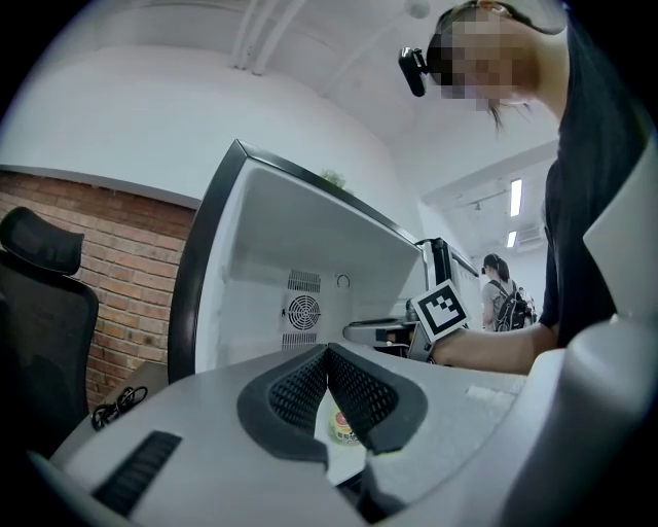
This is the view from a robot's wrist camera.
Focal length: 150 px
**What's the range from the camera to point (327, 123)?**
1.113 m

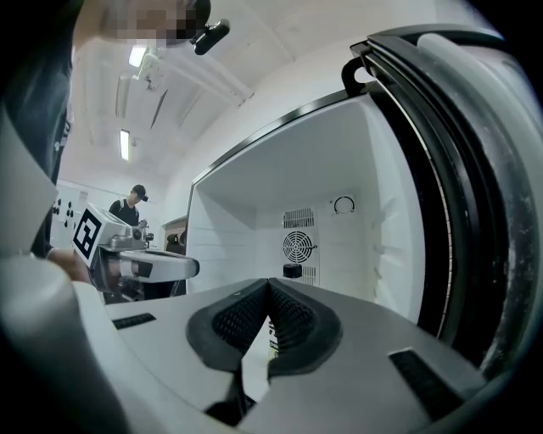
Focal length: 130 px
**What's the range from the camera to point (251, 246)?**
0.428 m

